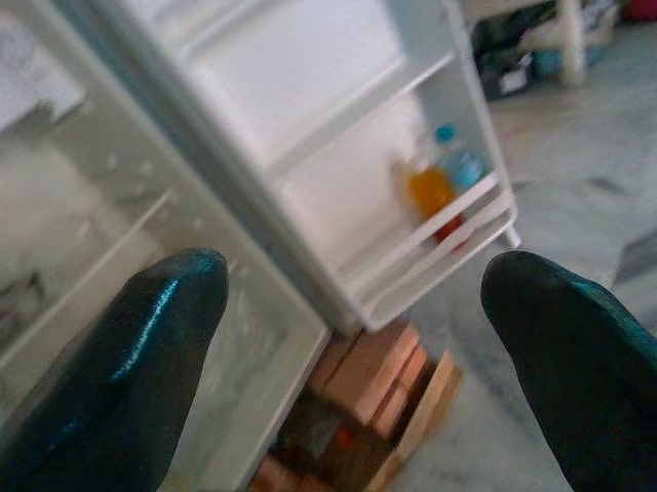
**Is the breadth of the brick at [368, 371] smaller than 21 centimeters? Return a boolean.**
true

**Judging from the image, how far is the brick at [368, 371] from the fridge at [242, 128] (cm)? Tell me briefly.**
It's about 48.0 centimeters.

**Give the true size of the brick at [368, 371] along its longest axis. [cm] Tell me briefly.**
around 19.2 centimeters

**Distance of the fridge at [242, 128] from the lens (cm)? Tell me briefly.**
It's about 57.9 centimeters away.

